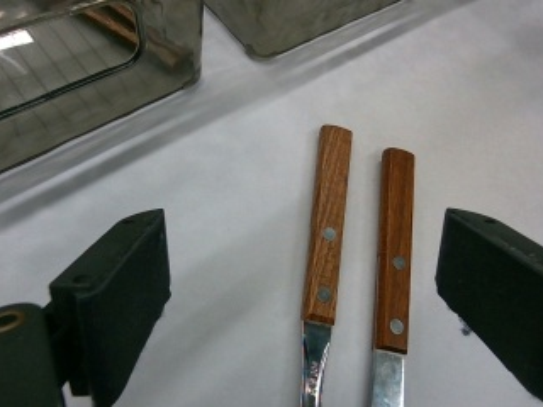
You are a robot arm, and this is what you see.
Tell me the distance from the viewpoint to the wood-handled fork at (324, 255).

About 15.6 centimetres

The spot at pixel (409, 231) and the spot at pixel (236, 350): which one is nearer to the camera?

The spot at pixel (236, 350)

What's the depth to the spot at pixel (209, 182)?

About 17.2 centimetres

